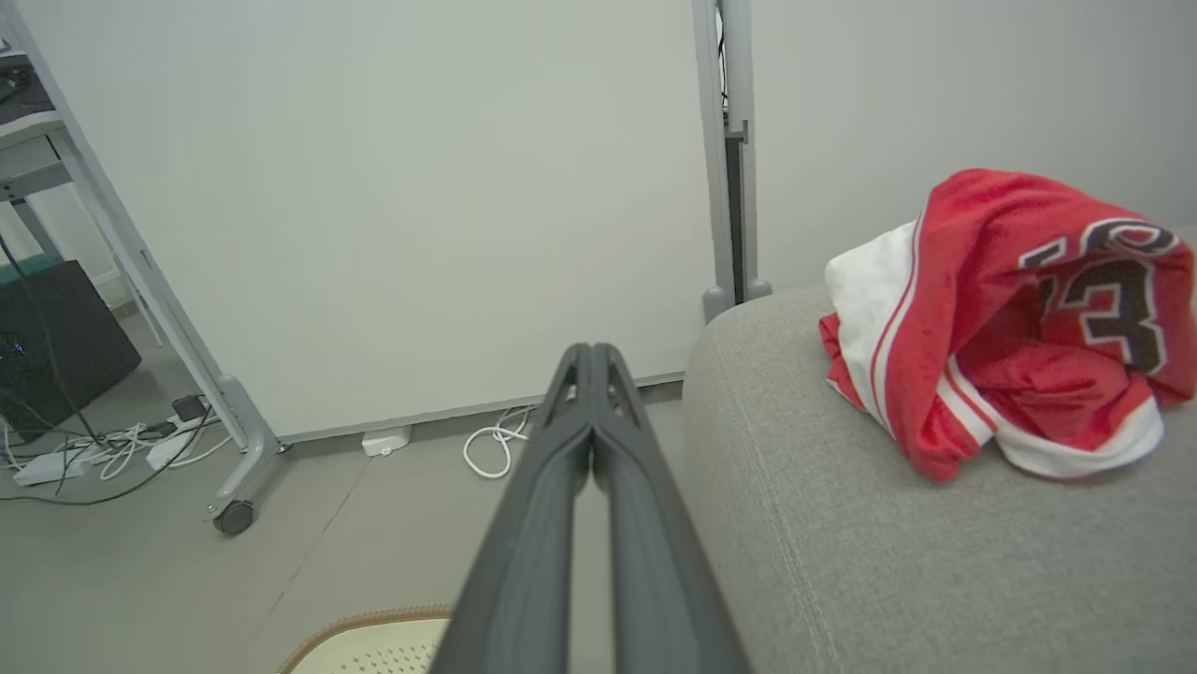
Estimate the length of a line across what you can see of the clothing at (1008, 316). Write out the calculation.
True size: about 15.3 cm
Edges: (1008, 171), (1008, 461)
Size in pixels = 461 - 171 = 290 px
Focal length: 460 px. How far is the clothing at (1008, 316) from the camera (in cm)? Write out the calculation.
Depth = focal length * true size / size in pixels = 460 * 15.3 / 290 = 24.3 cm
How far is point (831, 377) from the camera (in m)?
0.32
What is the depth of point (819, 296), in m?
0.46
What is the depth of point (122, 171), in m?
0.70
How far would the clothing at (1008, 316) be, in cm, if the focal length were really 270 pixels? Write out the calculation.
Depth = focal length * true size / size in pixels = 270 * 15.3 / 290 = 14.2 cm
